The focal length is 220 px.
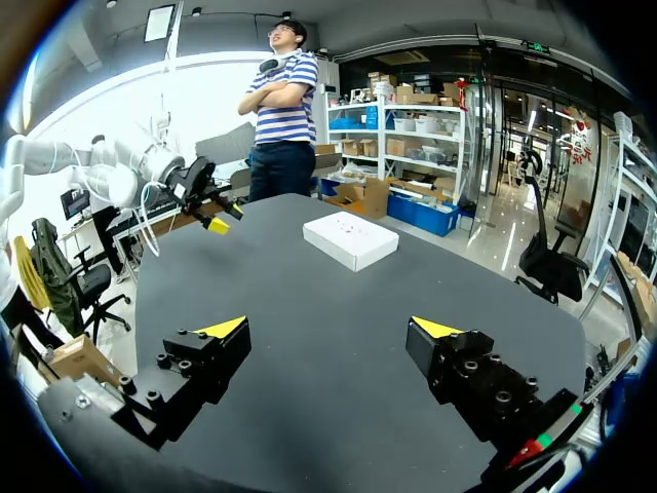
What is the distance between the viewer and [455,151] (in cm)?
221.8

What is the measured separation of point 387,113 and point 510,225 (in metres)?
2.407

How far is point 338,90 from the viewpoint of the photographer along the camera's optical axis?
3.381 meters

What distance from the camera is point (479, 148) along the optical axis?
167.7 centimetres

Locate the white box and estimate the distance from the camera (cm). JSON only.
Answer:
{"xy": [351, 239], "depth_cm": 48.1}

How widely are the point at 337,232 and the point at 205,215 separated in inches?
11.69

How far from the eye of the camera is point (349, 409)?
0.653 feet

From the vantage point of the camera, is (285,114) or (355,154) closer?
(285,114)

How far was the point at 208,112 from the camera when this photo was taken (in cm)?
240.3

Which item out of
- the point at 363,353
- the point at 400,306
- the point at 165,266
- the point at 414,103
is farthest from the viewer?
the point at 414,103

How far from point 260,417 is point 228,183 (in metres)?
1.536

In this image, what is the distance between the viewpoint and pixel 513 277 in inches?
55.36

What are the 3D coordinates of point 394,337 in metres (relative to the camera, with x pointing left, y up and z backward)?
(-0.093, -0.132, -0.289)

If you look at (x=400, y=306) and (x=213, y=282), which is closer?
(x=400, y=306)

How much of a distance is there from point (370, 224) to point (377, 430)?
0.462 m

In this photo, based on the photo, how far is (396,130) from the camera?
2501 mm

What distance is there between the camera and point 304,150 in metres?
1.071

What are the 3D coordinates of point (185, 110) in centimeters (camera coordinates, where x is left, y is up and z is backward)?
(213.4, 200.0, -214.1)
